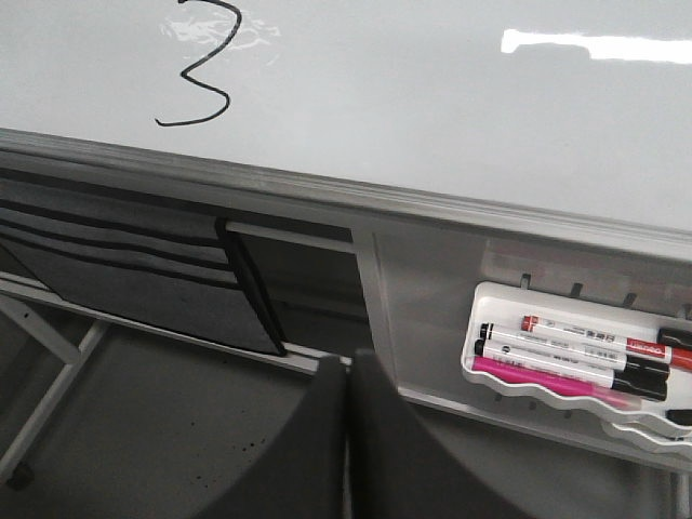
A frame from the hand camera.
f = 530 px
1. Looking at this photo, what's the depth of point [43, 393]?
around 122.7 centimetres
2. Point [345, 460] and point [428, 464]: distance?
around 2.0 centimetres
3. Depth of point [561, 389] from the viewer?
around 41.7 centimetres
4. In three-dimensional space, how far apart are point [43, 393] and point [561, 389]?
around 120.9 centimetres
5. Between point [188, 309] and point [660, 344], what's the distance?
around 53.2 centimetres
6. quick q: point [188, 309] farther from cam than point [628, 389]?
yes
